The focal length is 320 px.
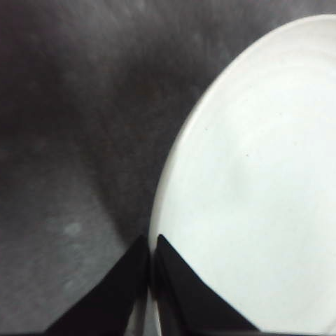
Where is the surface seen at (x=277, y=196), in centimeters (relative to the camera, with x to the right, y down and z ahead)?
(5.2, 1.4, 15.5)

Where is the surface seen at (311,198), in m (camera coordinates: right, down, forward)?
(0.075, 0.016, 0.170)

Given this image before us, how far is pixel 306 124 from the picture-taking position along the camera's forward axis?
157mm

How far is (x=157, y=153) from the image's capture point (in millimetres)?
206

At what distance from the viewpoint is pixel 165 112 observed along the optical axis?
210mm

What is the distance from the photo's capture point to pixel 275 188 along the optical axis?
0.153m

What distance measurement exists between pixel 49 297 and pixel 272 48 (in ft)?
0.543

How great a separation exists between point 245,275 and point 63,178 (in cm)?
11.0

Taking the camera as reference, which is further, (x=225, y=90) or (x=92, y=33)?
(x=92, y=33)

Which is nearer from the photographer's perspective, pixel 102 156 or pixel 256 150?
pixel 256 150

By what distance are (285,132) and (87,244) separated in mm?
123

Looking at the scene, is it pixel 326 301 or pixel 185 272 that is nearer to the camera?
pixel 185 272

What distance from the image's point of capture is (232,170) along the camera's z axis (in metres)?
0.137

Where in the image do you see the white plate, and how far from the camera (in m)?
(272, 182), 0.151 m

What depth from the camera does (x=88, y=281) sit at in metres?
0.182

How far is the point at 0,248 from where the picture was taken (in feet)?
0.541

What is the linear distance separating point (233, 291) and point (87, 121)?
4.84 inches

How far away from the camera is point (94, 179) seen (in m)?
0.188
